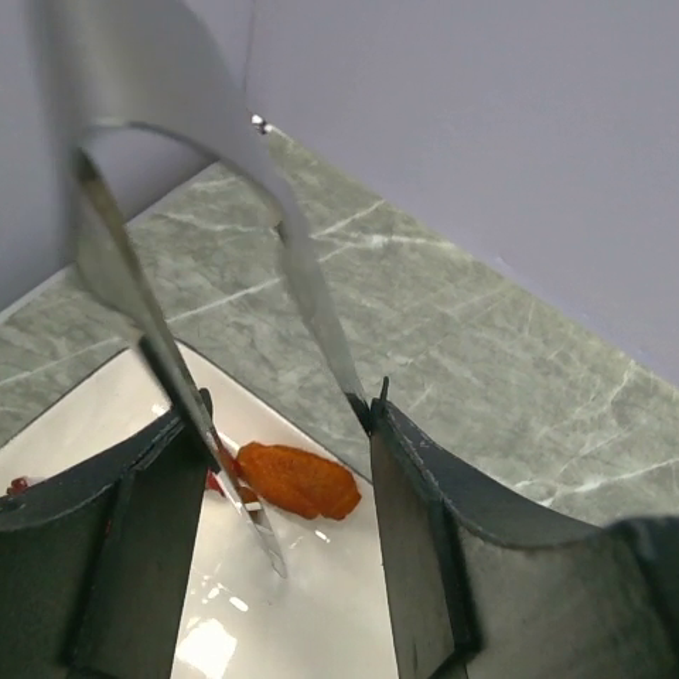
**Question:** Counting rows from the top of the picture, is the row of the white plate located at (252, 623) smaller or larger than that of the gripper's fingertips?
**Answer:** larger

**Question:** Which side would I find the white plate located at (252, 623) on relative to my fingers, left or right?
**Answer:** left

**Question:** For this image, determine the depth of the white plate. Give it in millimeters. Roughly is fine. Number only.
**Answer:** 261

